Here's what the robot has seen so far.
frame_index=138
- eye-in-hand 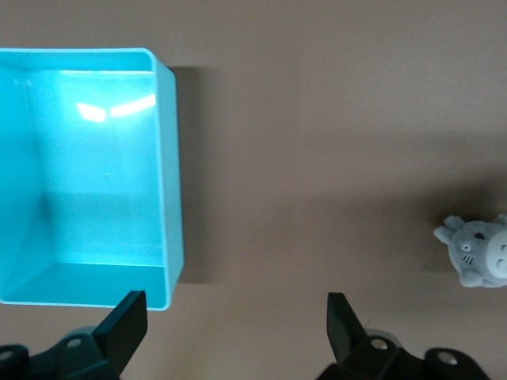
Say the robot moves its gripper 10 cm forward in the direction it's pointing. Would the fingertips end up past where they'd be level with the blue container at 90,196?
No

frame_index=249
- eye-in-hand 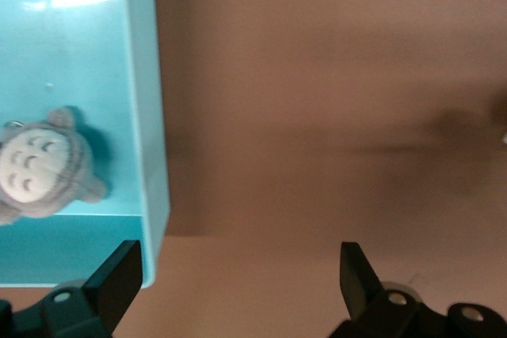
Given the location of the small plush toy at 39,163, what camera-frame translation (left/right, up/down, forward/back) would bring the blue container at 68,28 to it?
1.5 cm to the left; 12.6 cm down; 2.0 cm back

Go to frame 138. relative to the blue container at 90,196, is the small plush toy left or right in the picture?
Right

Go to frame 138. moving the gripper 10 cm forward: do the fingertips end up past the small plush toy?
No

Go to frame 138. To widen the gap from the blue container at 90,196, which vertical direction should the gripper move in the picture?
Down

